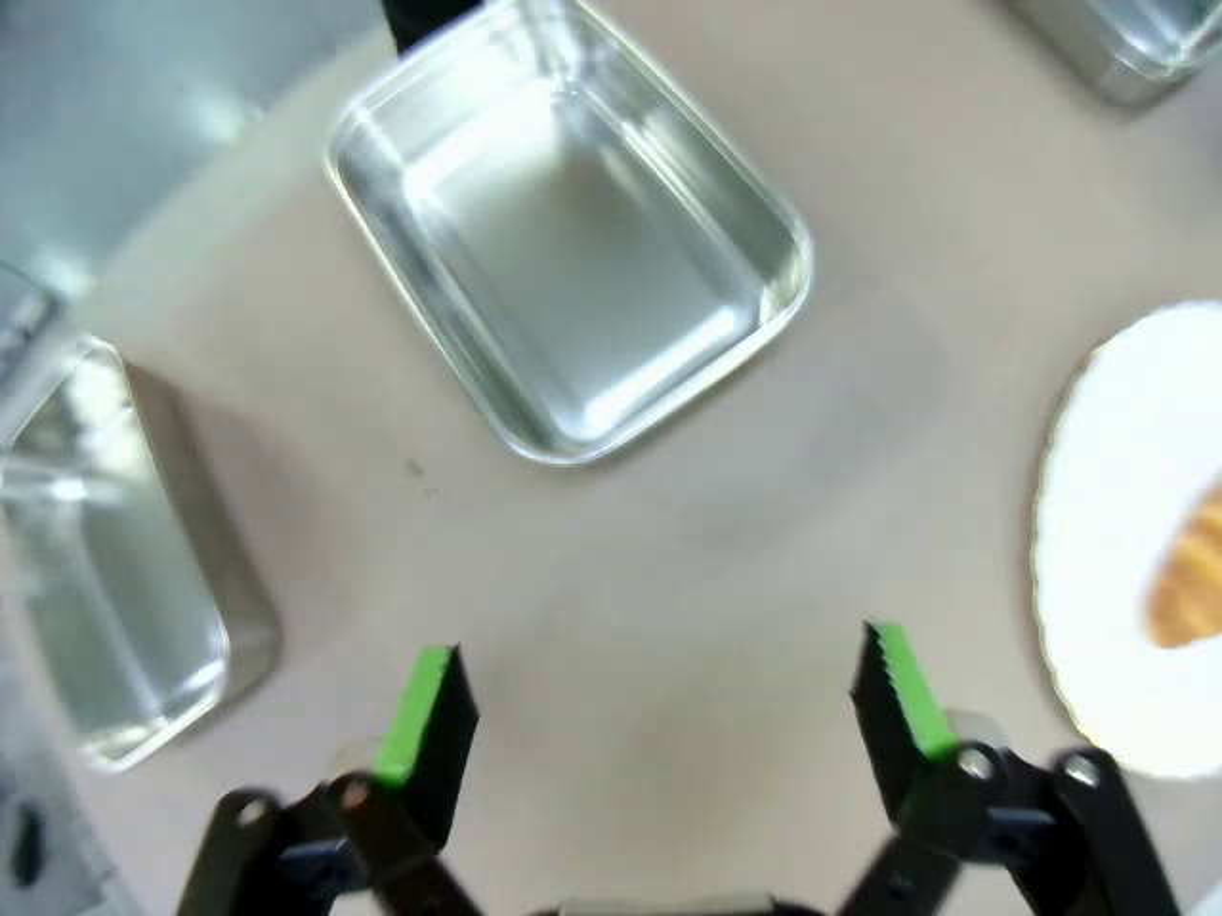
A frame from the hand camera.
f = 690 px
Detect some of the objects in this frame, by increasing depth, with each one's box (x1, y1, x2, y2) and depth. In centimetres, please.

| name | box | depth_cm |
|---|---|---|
| croissant | [1149, 485, 1222, 649] | 21.6 |
| white plate | [1031, 302, 1222, 779] | 24.6 |
| rectangular metal container | [330, 0, 813, 464] | 29.2 |
| rectangular metal container | [0, 338, 279, 771] | 30.1 |

